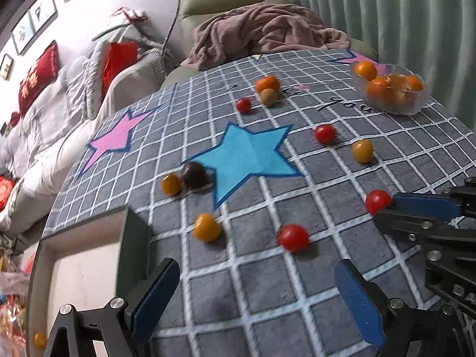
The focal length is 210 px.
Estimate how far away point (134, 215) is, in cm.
16.0
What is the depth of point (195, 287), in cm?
13.8
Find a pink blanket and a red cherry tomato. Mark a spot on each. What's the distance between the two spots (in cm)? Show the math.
Pink blanket: at (258, 28), depth ≈ 63.5 cm
Red cherry tomato: at (292, 237), depth ≈ 13.4 cm
Difference across the image ≈ 75.8 cm
Depth difference = 63.5 − 13.4 = 50.1 cm
Distance = √(difference across the image² + depth difference²) = √(75.8² + 50.1²) = 90.9 cm
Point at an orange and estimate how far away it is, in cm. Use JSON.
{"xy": [364, 69], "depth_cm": 21.8}
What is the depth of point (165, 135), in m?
0.279
